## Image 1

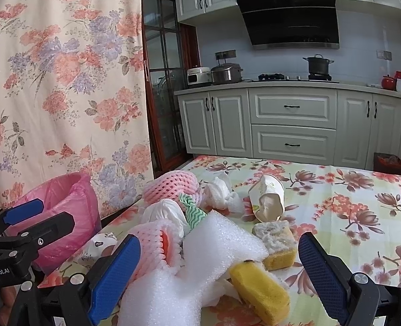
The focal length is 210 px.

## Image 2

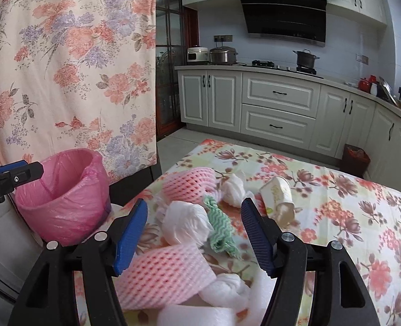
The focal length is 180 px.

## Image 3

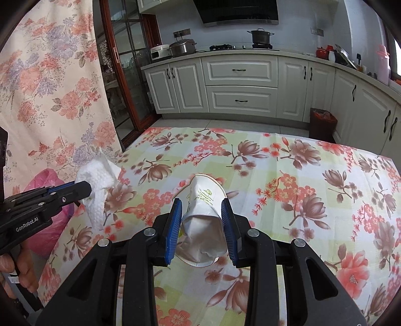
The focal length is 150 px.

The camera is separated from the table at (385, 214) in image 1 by 0.234 m.
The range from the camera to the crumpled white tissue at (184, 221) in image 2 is 0.223 m.
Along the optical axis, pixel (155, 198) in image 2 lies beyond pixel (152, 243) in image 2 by 0.088 m.
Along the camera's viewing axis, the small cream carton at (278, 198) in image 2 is 0.277 m out.
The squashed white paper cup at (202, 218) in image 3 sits 0.105 m from the camera.
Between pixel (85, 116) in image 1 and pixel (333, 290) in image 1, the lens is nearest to pixel (333, 290) in image 1.
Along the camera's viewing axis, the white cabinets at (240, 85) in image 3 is 1.332 m out.
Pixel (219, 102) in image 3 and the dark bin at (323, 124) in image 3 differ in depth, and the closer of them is the dark bin at (323, 124) in image 3.
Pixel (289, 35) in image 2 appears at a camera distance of 1.363 m.
